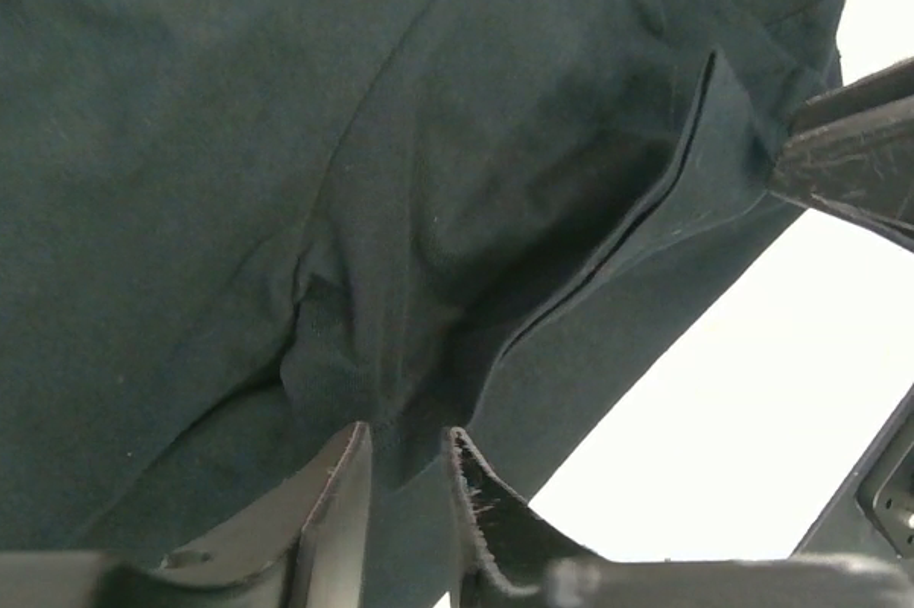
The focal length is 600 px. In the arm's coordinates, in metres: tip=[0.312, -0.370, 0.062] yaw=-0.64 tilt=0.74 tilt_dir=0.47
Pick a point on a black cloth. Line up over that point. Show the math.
Black cloth: pixel (263, 205)
Where the gripper would land: (362, 394)
Error right in the image: about -0.026 m
Error up in the image: about 0.055 m
Image right, in the arm's axes = (cos(yaw), sin(yaw)) = (cos(-0.64), sin(-0.64)) = (0.802, -0.597)
Image up, in the arm's axes = (-sin(yaw), cos(yaw)) = (0.597, 0.802)
Move = error right * image right + error up * image up = -0.026 * (0.802, -0.597) + 0.055 * (0.597, 0.802) = (0.012, 0.060) m
New position = tip + move = (0.312, -0.370) + (0.012, 0.060) = (0.324, -0.310) m
Length of the move = sqrt(0.012^2 + 0.060^2) = 0.061 m
Lined up before the move (within 0.02 m)? 0.061 >= 0.02, so no
